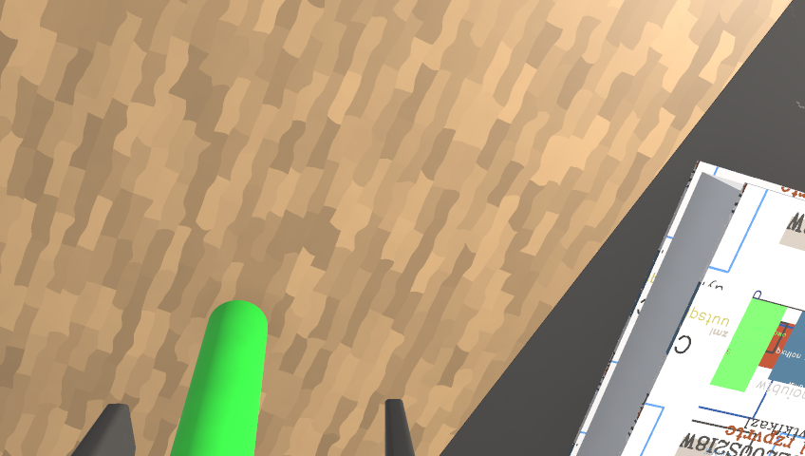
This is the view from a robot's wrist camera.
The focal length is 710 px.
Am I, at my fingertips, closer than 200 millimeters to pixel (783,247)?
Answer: yes
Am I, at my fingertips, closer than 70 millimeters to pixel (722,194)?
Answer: no
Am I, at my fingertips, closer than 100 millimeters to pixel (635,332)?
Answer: yes
